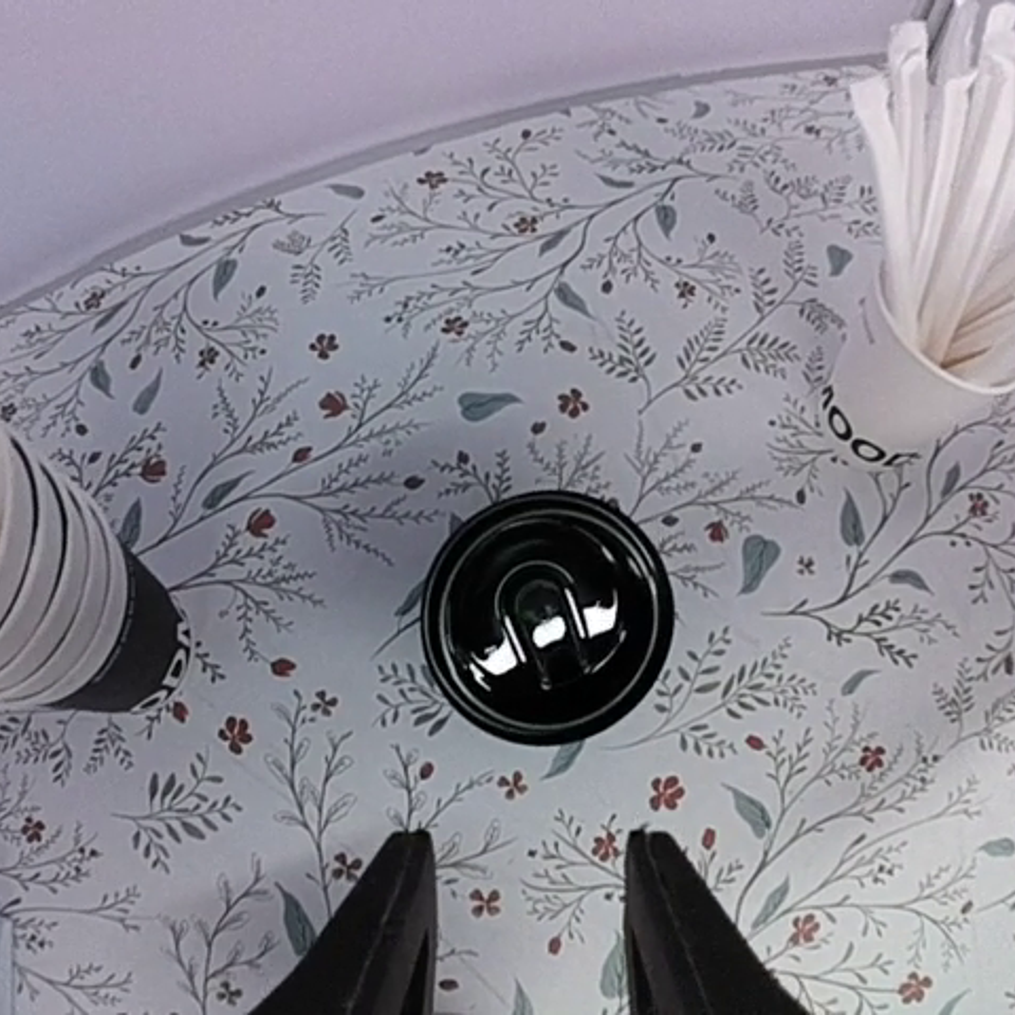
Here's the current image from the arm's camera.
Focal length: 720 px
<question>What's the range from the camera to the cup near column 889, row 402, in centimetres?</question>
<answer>Around 30.5 cm.</answer>
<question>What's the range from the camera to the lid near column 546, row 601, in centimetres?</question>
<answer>Around 25.7 cm.</answer>
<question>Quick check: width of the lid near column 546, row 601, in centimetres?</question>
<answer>Around 8.9 cm.</answer>
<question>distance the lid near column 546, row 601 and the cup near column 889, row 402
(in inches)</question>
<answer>Around 7.4 in.</answer>
